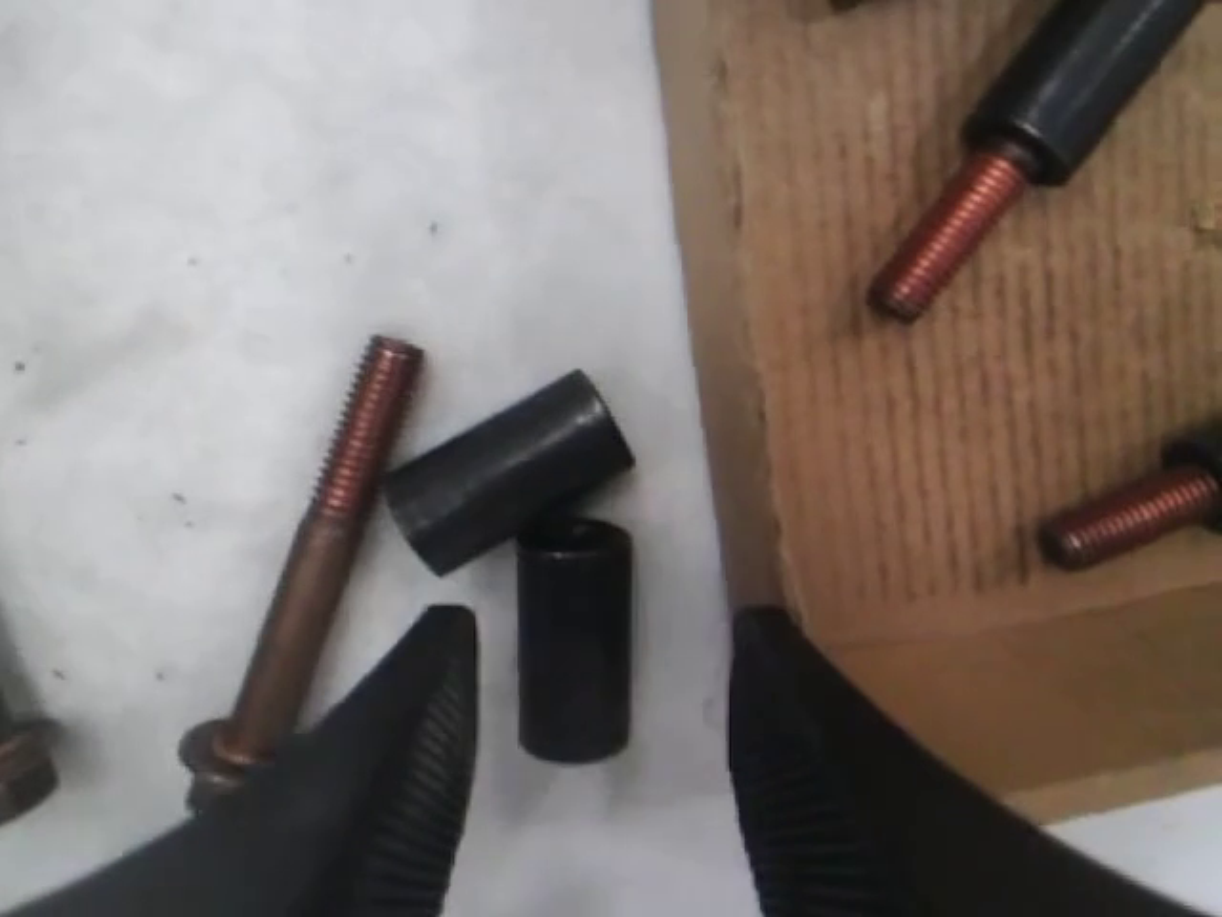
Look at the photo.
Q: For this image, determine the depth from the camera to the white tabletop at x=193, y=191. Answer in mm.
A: 137 mm
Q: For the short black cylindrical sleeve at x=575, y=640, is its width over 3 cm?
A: no
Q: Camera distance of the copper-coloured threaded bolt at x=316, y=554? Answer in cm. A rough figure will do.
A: 14 cm
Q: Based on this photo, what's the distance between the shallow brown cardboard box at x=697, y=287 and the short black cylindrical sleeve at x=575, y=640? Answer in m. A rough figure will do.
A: 0.06 m
